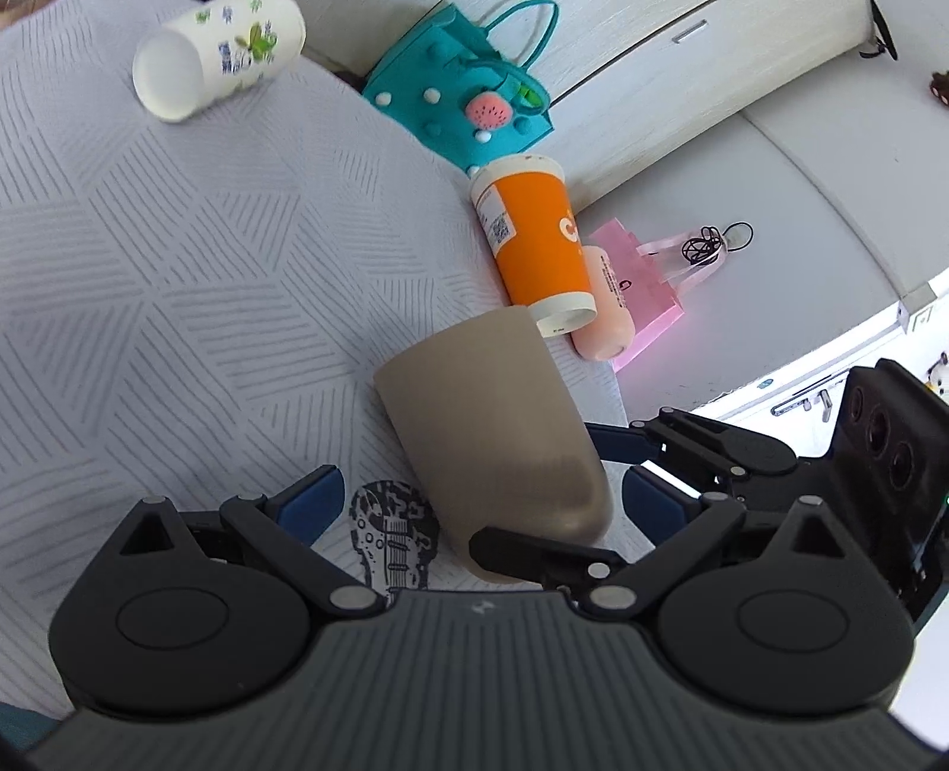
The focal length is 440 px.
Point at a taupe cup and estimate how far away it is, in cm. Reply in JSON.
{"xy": [479, 405], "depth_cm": 15.9}
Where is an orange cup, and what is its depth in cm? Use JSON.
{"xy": [519, 194], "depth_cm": 32.3}
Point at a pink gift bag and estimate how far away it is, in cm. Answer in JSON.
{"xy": [653, 274], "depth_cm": 89.4}
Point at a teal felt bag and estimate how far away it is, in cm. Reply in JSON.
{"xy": [473, 105], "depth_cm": 61.5}
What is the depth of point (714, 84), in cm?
80.9
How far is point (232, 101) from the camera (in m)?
0.194
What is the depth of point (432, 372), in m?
0.163
